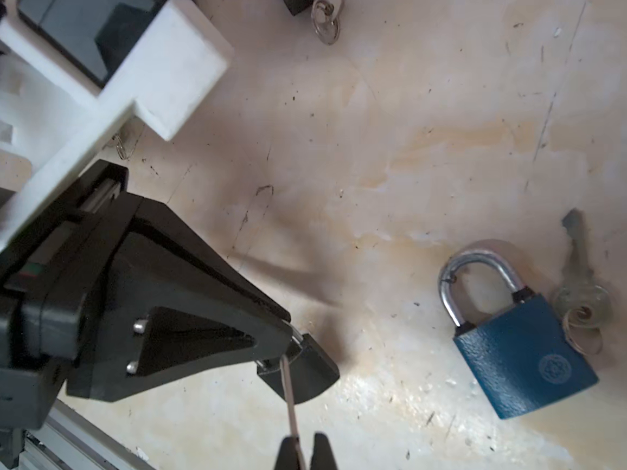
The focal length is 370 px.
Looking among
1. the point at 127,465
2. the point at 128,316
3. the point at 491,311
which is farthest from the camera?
the point at 127,465

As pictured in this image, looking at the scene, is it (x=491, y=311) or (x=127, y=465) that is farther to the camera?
(x=127, y=465)

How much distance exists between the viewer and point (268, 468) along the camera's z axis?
0.692 ft

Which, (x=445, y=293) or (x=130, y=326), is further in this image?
(x=445, y=293)

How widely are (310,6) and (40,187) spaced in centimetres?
16.4

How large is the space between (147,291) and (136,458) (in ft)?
0.721

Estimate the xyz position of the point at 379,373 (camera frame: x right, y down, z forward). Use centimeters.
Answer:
(3.3, 6.5, 18.0)

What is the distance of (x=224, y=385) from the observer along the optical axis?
22.7 cm

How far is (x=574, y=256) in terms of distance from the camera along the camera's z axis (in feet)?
0.479

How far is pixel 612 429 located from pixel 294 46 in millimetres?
217

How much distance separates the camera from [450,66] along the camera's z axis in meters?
0.169

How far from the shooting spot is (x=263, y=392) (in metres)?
0.213

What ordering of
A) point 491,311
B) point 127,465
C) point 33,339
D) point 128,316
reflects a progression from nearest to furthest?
point 33,339
point 128,316
point 491,311
point 127,465

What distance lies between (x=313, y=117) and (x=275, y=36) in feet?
0.174

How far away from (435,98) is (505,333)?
9.9 cm

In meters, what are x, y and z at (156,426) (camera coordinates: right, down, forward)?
(-0.116, 0.132, 0.257)

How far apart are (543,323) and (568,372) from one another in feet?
0.057

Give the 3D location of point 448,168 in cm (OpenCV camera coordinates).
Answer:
(6.0, -2.7, 16.8)

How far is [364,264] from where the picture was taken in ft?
0.609

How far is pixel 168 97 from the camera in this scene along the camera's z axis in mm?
98

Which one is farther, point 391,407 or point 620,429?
point 391,407

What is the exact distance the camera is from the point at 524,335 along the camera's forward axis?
14.0cm

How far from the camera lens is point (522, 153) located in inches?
6.12
